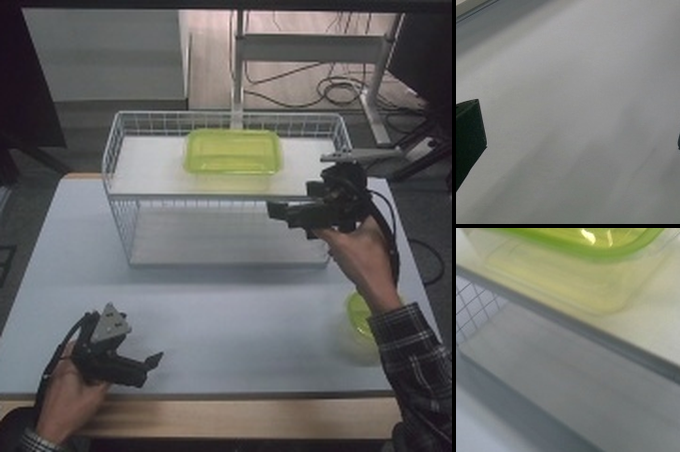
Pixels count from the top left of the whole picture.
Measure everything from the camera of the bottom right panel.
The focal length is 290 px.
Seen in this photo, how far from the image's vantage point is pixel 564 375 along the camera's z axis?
1.200ft

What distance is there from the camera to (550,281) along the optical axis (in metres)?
0.191

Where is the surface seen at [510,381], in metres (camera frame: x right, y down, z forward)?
(-0.075, 0.054, 0.369)

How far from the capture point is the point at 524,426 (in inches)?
13.56

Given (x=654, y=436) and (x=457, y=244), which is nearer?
(x=457, y=244)

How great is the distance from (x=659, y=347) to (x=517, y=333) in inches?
11.72

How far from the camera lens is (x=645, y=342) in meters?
0.152

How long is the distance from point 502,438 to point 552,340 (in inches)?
5.71

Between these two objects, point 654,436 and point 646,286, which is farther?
point 654,436

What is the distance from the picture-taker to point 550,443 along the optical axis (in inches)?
12.93

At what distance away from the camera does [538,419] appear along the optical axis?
34.8 cm

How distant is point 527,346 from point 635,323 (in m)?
0.261

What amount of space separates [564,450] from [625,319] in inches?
8.28

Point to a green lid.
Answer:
[574,228]

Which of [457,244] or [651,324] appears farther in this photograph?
[457,244]

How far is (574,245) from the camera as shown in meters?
0.128

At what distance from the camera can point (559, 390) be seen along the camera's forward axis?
0.353m

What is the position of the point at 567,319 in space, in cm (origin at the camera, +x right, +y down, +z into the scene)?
(-0.1, -1.2, 17.3)
